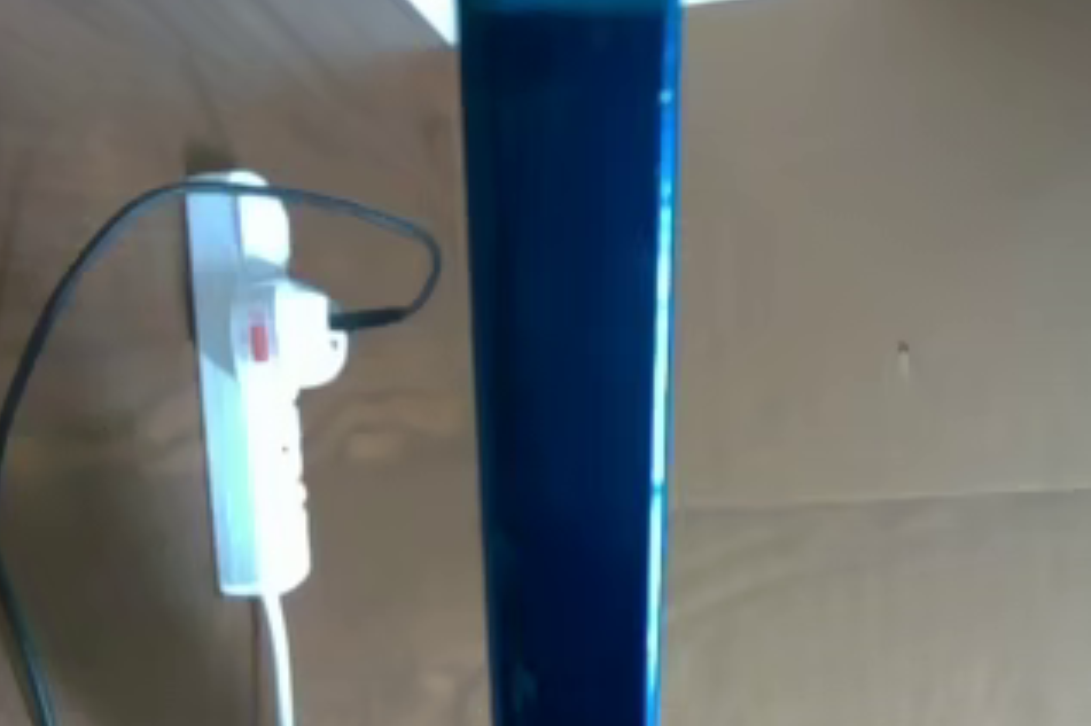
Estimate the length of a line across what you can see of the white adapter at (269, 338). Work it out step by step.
Real size ≈ 19.5 cm
Endpoints: (257, 198), (292, 585)
Apparent size = √((292 - 257)² + (585 - 198)²) = 389 px
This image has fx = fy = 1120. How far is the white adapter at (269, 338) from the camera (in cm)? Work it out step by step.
Distance from the camera = focal length · real size / apparent size = 1120 · 19.5 / 389 = 56.1 cm
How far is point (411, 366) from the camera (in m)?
0.848
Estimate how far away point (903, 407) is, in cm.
89.1
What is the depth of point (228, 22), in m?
0.595
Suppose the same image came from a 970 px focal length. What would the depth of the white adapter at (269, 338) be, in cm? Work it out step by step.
Distance from the camera = focal length · real size / apparent size = 970 · 19.5 / 389 = 48.6 cm
